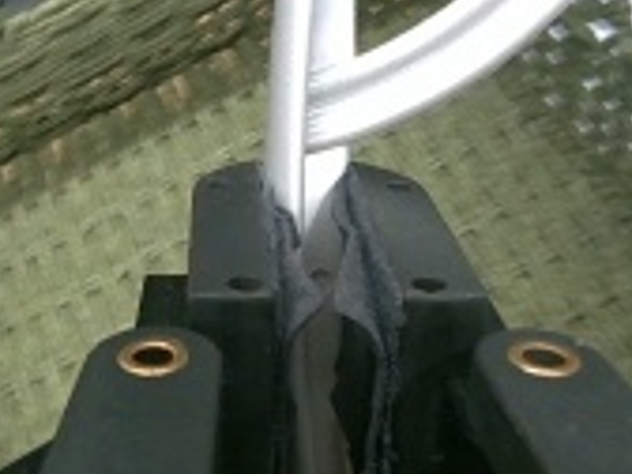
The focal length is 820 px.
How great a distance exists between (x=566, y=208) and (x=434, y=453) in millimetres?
216

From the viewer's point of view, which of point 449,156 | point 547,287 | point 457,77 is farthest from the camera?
point 449,156

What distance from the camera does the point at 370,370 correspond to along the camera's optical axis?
3.39 inches

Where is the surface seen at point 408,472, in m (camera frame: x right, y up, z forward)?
(0.009, -0.024, 0.084)

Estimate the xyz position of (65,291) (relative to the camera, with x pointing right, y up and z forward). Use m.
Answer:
(-0.097, -0.021, 0.309)

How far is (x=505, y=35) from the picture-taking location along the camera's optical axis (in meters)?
0.101

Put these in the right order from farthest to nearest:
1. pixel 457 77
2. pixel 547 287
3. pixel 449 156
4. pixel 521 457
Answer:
pixel 449 156 > pixel 547 287 > pixel 457 77 > pixel 521 457

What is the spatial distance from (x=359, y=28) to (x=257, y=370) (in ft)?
0.966

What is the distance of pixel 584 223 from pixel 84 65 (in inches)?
8.01

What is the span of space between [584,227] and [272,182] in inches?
8.04

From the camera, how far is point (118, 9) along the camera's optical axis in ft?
1.061

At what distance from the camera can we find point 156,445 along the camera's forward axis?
63mm

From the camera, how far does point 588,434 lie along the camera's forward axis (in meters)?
0.067

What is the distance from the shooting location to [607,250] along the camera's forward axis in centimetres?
27.4

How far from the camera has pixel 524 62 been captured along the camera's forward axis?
0.988ft

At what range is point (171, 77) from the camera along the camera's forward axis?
355mm

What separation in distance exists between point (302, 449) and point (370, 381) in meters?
0.014

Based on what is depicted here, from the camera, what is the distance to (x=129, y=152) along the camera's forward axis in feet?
1.123

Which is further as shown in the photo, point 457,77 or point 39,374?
point 39,374

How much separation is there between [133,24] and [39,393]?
0.497 feet

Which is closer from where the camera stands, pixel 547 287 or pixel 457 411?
pixel 457 411

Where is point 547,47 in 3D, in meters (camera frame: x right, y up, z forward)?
(0.076, 0.063, 0.281)

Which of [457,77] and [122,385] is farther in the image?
[457,77]
